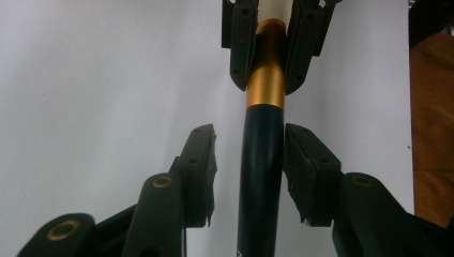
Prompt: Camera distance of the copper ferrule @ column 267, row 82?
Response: 10cm

